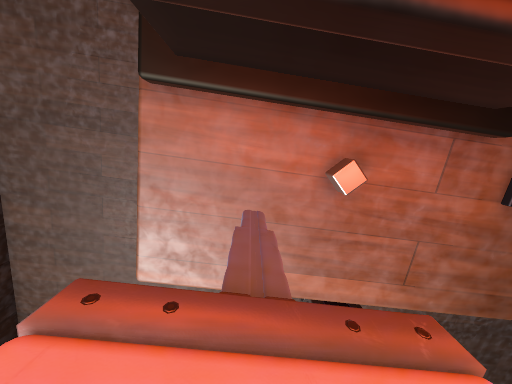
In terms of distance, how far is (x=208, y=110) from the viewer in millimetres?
375

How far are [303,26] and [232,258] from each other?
0.204m

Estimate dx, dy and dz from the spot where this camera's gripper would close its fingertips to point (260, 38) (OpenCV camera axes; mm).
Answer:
(9, -203, 26)

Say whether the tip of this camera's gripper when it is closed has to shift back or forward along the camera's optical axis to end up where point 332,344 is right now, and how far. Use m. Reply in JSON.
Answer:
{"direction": "back", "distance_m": 0.147}

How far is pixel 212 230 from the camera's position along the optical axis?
0.429 metres

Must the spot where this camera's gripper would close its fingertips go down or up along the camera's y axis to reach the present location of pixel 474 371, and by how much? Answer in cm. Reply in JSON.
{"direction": "down", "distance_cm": 2.1}

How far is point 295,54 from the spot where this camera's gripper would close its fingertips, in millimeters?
216

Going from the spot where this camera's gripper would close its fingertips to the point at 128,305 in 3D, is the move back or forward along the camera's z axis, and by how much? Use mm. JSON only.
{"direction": "back", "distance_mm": 144}

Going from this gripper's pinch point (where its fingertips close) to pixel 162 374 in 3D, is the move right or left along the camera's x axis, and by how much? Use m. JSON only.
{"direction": "left", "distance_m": 0.017}

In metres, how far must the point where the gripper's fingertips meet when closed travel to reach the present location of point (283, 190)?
0.218

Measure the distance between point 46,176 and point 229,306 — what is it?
5.611ft

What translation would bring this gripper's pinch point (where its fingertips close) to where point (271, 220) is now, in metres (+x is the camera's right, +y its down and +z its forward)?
(0.036, 0.030, 0.221)

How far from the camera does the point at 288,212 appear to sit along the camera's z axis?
1.392 ft

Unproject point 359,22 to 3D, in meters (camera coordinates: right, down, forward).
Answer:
(0.083, -0.136, 0.165)

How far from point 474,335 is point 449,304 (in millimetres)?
1864

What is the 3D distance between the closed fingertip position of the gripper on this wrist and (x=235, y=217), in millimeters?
222

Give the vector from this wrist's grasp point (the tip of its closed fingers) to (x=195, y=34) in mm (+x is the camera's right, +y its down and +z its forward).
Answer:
(-68, -218, 38)

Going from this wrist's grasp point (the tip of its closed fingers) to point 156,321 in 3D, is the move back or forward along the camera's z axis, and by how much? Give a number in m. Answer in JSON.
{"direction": "back", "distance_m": 0.148}

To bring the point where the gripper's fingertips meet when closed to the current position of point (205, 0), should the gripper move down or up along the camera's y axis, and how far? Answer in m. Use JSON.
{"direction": "up", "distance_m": 0.185}

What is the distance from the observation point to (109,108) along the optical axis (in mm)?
1153
